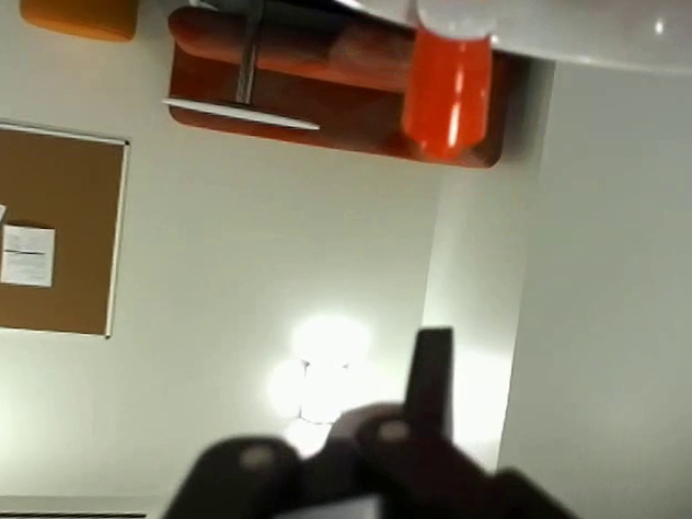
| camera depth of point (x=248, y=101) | 165.7 inches |
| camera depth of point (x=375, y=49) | 146.2 inches |
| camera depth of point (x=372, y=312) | 197.8 inches |
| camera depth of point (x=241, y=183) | 189.0 inches |
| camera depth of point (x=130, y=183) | 186.8 inches |
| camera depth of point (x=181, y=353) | 194.2 inches |
